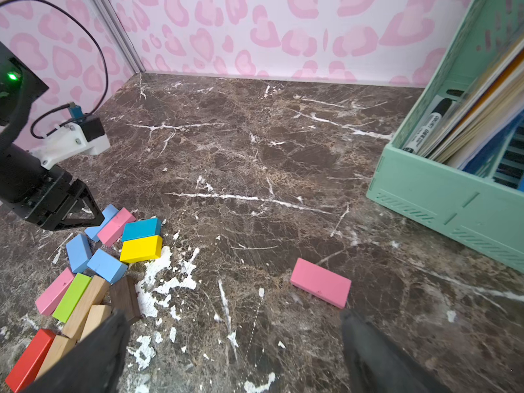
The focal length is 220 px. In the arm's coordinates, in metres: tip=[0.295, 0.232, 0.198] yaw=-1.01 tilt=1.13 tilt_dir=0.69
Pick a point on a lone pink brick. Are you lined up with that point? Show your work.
Lone pink brick: at (321, 282)
Where the gripper would land if lowered straight down: (277, 356)
Offset right in the image: about 0.059 m
Offset up in the image: about 0.064 m
Image right, in the arm's axes = (cos(yaw), sin(yaw)) = (cos(-1.01), sin(-1.01)) = (0.532, -0.847)
Image up, in the arm's axes = (-sin(yaw), cos(yaw)) = (0.847, 0.532)
Move = offset right * image right + offset up * image up = 0.059 * (0.532, -0.847) + 0.064 * (0.847, 0.532) = (0.086, -0.016) m
New position = tip + move = (0.295, 0.232) + (0.086, -0.016) = (0.381, 0.216) m
Length of the move = sqrt(0.086^2 + (-0.016)^2) = 0.087 m
Lined up (within 0.02 m)? 0.087 >= 0.02, so no
